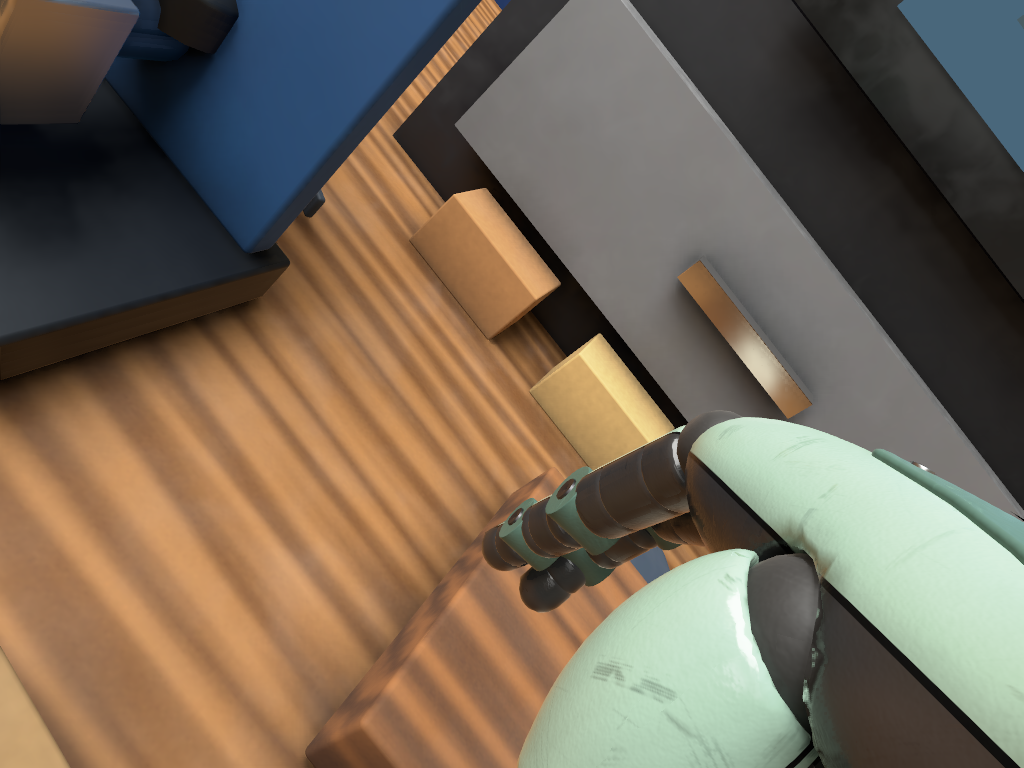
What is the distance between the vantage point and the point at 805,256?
508mm

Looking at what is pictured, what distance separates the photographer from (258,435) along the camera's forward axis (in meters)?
0.351

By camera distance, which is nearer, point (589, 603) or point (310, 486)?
point (310, 486)

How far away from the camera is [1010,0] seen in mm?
416

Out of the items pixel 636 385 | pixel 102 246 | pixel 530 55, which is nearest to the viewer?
pixel 102 246

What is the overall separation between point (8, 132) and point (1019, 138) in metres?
0.531

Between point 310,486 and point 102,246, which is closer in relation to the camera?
point 102,246

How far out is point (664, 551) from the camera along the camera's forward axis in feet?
1.911

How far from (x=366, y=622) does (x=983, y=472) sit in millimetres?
438

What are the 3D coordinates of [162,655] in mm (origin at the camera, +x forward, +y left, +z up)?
(264, 127, -99)

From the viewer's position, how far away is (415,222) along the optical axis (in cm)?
58.8

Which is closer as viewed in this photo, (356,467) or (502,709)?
(502,709)

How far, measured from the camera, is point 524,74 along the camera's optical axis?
1.767ft

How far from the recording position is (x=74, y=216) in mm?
300

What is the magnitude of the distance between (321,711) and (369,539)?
8.9 cm

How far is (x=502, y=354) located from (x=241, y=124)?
0.279 meters

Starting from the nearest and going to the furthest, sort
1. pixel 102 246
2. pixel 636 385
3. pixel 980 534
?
pixel 980 534
pixel 102 246
pixel 636 385

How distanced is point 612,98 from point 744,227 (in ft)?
0.434

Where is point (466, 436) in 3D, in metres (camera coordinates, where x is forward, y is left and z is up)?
(0.475, 0.030, -0.034)

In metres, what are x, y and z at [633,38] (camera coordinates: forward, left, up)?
(0.504, -0.084, 0.240)

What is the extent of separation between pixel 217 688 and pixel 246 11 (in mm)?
281

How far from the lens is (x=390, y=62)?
30.1 centimetres

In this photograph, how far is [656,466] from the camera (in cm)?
12.6
